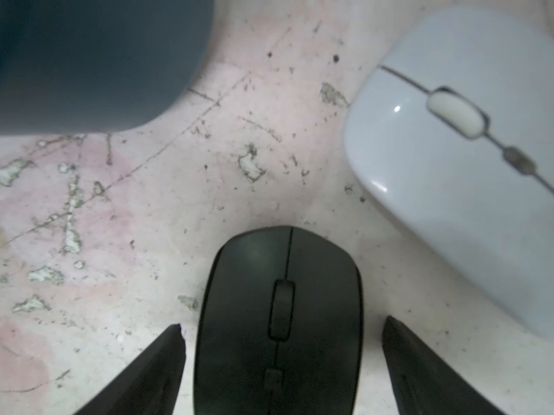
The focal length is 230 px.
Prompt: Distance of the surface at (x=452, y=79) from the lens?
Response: 5.9 centimetres

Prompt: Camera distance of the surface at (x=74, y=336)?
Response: 11.7 centimetres

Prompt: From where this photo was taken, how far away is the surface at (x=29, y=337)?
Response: 12.1 centimetres

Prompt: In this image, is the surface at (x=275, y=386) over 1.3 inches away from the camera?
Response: Yes

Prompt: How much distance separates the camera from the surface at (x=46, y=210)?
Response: 10.4 centimetres

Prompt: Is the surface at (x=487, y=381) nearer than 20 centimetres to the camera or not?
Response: Yes

